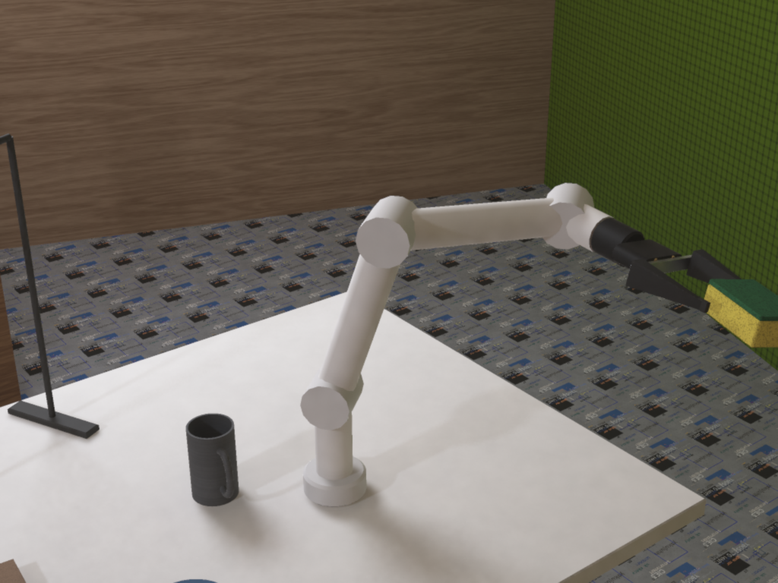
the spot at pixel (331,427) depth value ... 5.1 ft
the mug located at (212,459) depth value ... 5.2 ft
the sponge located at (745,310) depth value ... 4.3 ft
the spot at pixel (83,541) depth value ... 5.0 ft
